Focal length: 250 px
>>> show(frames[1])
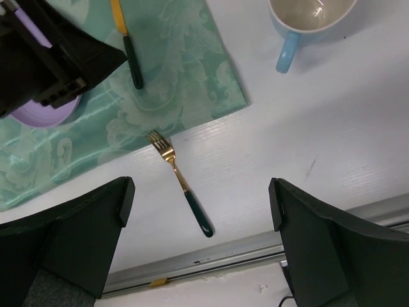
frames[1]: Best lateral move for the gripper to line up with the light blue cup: right.
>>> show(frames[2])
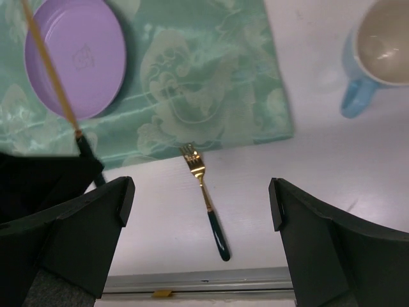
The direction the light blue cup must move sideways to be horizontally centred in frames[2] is left.
